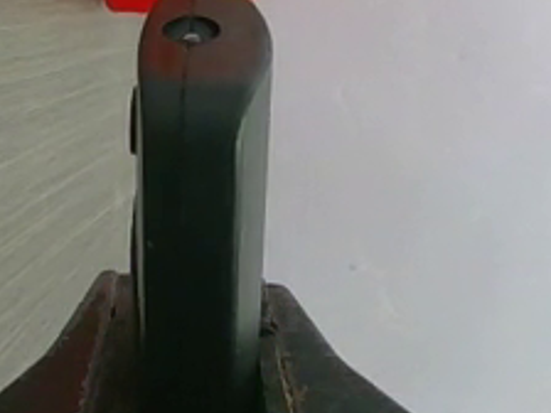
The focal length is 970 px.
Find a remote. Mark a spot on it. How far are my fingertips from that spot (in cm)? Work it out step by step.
Where the fingertips would meet: at (196, 303), depth ≈ 14.9 cm
Remote: at (205, 156), depth ≈ 9.0 cm
Forward = object depth - fingertip depth = 9.0 - 14.9 = -5.9 cm
Right of the fingertips ≈ 0.2 cm
Down from the fingertips ≈ -2.1 cm
Straight-line distance = √(forward² + right² + down²) = √((-5.9)² + 0.2² + (-2.1)²) = 6.3 cm
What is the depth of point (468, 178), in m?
0.710
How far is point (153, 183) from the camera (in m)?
0.091
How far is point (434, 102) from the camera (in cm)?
70.3
